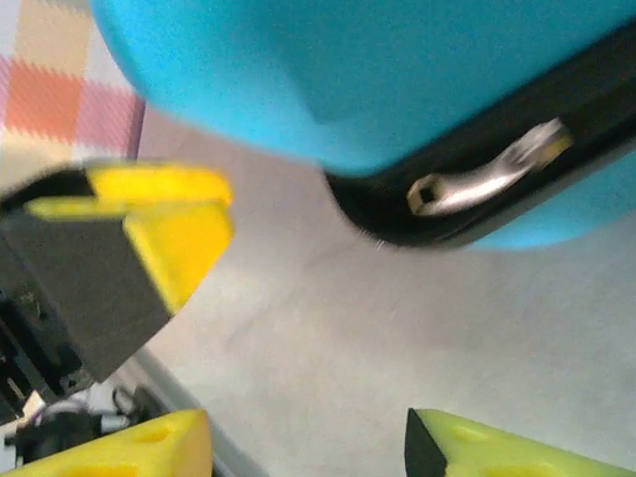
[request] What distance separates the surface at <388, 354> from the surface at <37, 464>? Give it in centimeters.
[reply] 24.5 cm
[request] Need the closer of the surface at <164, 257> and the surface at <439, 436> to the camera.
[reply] the surface at <439, 436>
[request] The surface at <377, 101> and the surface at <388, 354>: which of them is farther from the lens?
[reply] the surface at <388, 354>
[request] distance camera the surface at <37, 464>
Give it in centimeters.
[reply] 6.8 cm
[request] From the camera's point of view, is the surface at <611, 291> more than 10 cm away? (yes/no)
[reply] yes
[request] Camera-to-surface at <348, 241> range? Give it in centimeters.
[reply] 33.3 cm
